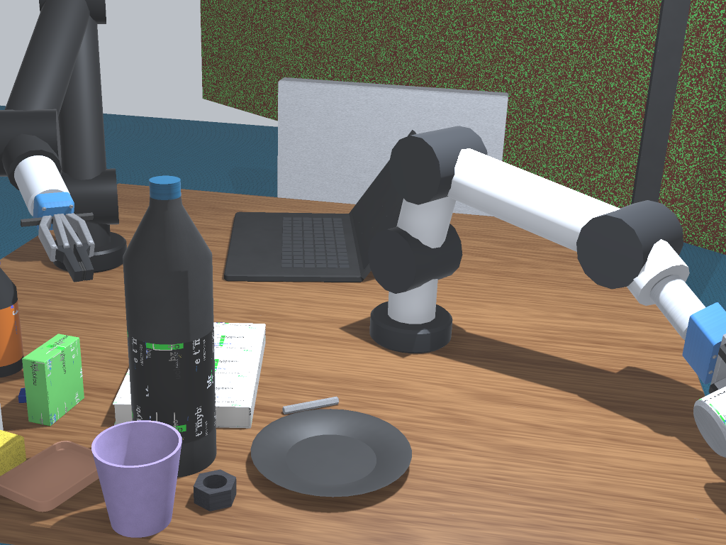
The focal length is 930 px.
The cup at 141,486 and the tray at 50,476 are 16.6 centimetres apart.
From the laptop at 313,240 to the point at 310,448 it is 67.1 centimetres.
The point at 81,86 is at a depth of 145.5 centimetres.
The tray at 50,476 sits 96.1 centimetres from the camera.
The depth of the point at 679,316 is 102.7 centimetres.
